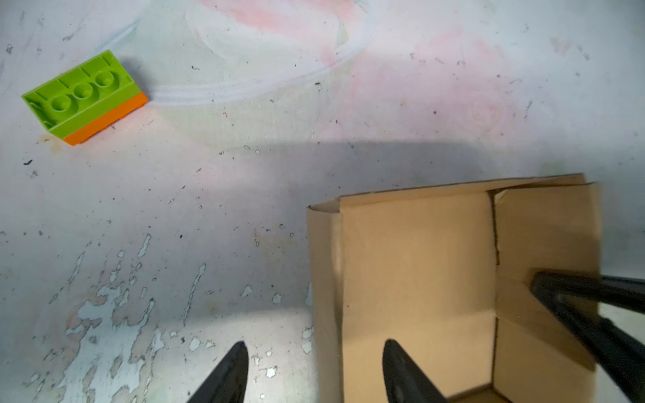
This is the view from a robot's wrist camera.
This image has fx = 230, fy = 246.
Input: in this photo, which way does the green-and-orange toy brick seen at (79, 102) have to slide to end up at the box seen at (426, 259): right or left?
[1] right
[2] left
Output: 1
Input: To reach the box seen at (426, 259), which way would the orange underside need to slide across the image, right or left?
[1] right
[2] left
Output: 1
Input: Relative to the orange underside, is the box seen at (426, 259) up or down in the image?
[1] up
[2] down
Output: 2
Input: If the robot picked up the box seen at (426, 259) and carried it over to the green-and-orange toy brick seen at (79, 102), would it move up or down in the image?
[1] down
[2] up
Output: 2
